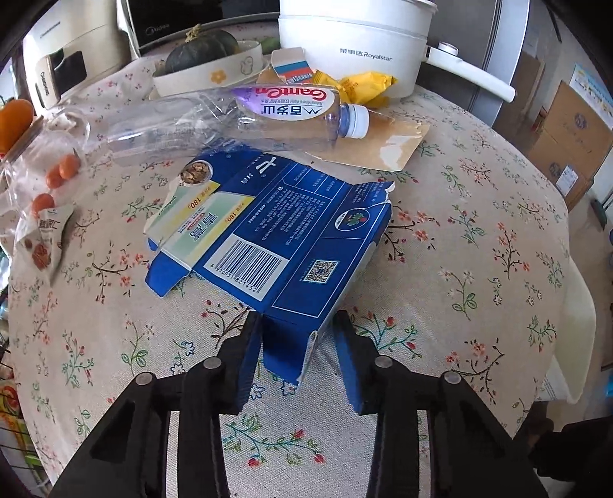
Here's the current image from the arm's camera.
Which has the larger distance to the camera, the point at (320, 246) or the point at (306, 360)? point at (320, 246)
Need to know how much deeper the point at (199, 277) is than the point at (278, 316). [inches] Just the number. 1.1
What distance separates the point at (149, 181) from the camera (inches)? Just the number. 7.3
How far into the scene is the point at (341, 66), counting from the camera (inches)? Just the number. 8.3
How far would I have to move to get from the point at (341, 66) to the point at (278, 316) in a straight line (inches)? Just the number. 11.3
